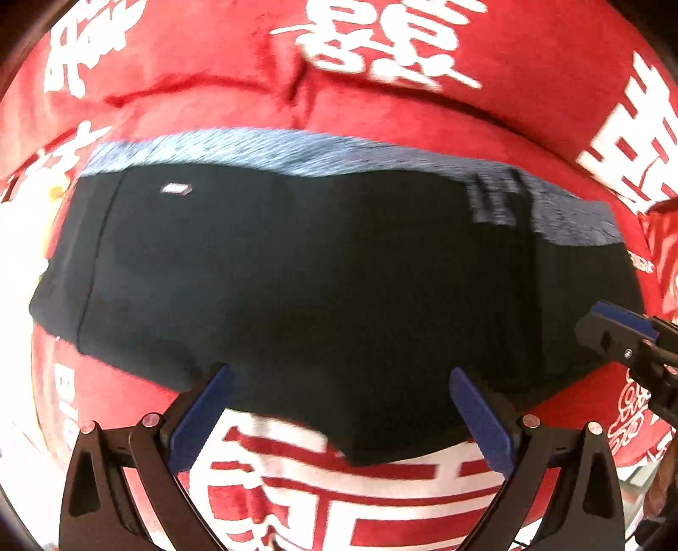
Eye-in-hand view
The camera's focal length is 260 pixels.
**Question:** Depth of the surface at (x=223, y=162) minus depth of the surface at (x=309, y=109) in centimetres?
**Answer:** -5.9

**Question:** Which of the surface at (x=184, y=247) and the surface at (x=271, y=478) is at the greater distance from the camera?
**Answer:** surface at (x=184, y=247)

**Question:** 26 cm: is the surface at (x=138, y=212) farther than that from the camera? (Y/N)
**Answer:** N

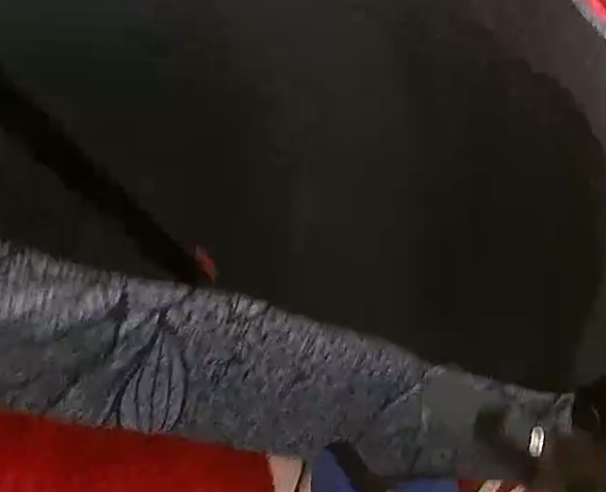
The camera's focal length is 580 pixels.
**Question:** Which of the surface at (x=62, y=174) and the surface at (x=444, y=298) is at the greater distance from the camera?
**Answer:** surface at (x=444, y=298)

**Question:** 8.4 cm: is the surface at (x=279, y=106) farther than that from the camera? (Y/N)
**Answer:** Y

